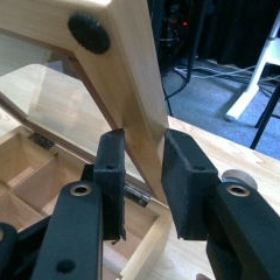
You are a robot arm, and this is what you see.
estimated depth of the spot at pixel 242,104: 63.5 inches
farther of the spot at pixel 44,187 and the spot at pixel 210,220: The spot at pixel 44,187
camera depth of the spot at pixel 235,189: 2.9 inches
